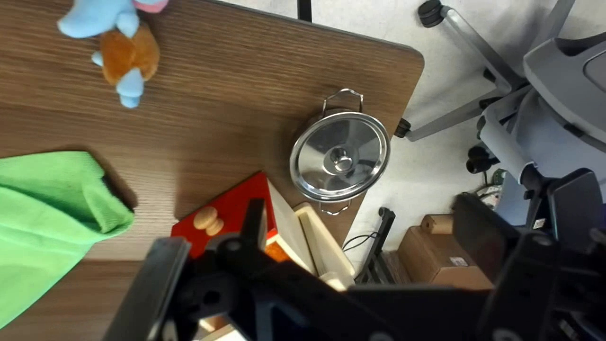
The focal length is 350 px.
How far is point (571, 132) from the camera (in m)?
0.677
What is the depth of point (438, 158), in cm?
130.1
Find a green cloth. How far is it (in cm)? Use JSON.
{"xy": [62, 212], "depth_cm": 33.9}
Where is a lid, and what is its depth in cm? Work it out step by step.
Pixel: (339, 157)
Endpoints: (293, 181), (386, 132)
Size in pixels = sqrt((386 - 293)^2 + (181 - 132)^2) = 105 px
True size ≈ 10.5 cm
Depth = focal length * true size / size in pixels = 350 * 10.5 / 105 = 35.0 cm
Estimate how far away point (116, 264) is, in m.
0.407
